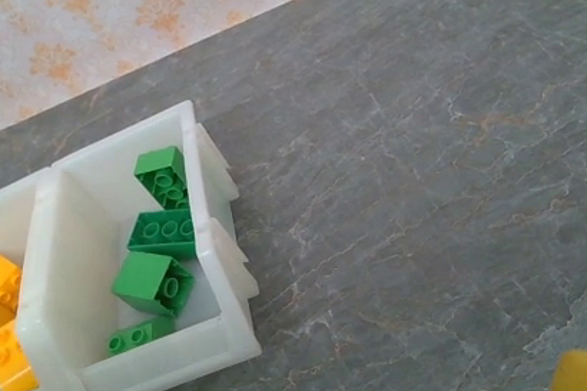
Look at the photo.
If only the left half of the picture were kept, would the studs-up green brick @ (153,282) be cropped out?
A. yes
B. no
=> B
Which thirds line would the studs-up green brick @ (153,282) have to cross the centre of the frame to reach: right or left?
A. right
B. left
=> A
